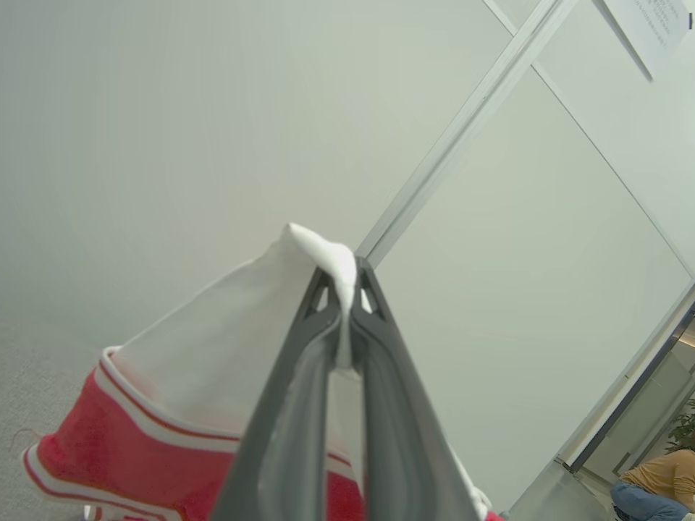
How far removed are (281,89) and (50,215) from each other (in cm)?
34.6

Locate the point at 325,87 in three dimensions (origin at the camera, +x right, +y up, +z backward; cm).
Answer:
(-2.9, 23.1, -46.1)

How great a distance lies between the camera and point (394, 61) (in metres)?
0.473

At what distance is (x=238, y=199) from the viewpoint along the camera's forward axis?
1.593 ft

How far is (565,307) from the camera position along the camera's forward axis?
659mm

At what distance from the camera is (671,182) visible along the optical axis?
621 millimetres

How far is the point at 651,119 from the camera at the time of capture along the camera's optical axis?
0.582 meters

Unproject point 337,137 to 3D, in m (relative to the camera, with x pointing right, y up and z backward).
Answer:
(-0.014, 0.171, -0.485)

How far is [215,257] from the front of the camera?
0.511 meters

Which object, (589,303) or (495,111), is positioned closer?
(495,111)

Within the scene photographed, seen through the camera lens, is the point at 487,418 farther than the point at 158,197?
Yes

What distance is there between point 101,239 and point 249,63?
308mm

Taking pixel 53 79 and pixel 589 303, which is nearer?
pixel 53 79

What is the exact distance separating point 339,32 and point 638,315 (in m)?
0.747

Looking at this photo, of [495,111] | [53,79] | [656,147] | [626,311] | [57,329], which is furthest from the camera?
[626,311]

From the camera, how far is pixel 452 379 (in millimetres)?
670

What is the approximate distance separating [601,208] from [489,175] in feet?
0.742

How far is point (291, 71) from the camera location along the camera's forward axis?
0.447 m

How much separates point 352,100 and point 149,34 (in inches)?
10.34

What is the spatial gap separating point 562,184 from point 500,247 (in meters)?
0.145

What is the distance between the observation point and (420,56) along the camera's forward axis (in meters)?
0.481

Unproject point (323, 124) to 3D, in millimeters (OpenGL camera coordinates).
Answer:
(-32, 185, -475)

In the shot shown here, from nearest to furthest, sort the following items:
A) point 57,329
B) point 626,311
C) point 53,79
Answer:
point 57,329
point 53,79
point 626,311
